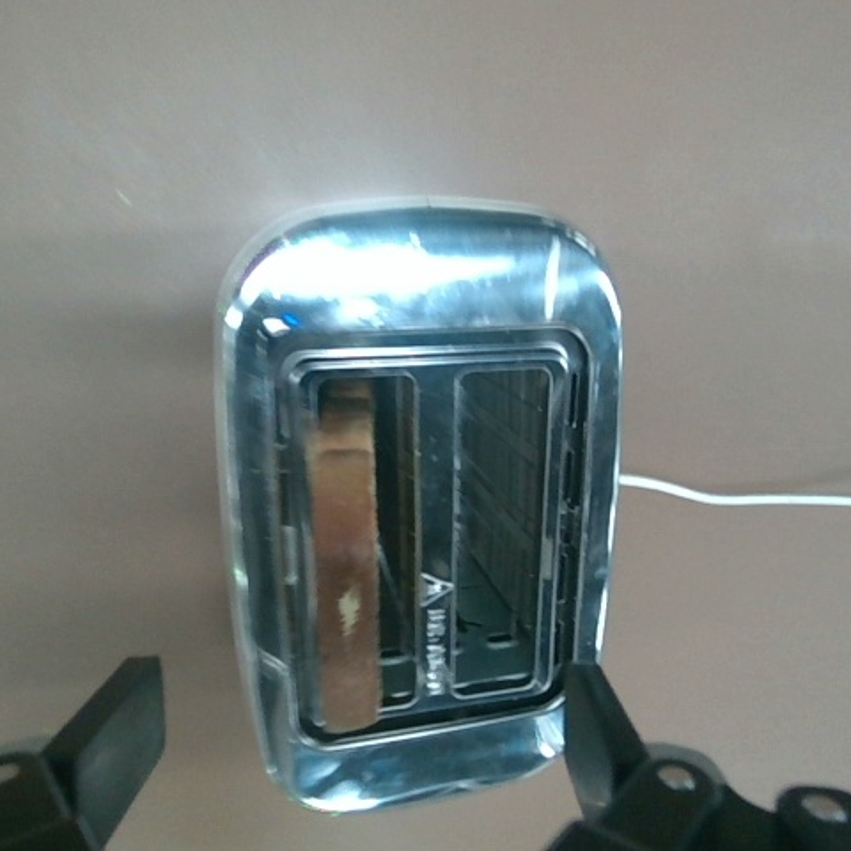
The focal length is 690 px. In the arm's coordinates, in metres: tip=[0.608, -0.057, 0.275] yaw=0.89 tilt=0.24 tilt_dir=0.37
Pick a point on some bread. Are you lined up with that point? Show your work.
Bread: at (343, 550)
Spot straight below the gripper: (339, 566)
Gap right in the image ≈ 0.001 m
Gap up in the image ≈ 0.006 m
Image right, in the arm's axes = (cos(yaw), sin(yaw)) = (cos(0.89), sin(0.89)) = (0.629, 0.777)
Image up, in the arm's axes = (-sin(yaw), cos(yaw)) = (-0.777, 0.629)
Move = gap right × image right + gap up × image up = 0.001 × (0.629, 0.777) + 0.006 × (-0.777, 0.629) = (-0.004, 0.005) m
Target = tip + move = (0.608, -0.057) + (-0.004, 0.005) = (0.604, -0.052) m
Distance to move = √((-0.004)² + 0.005²) = 0.006 m
Lined up (within 0.02 m)? 0.006 < 0.02, so yes
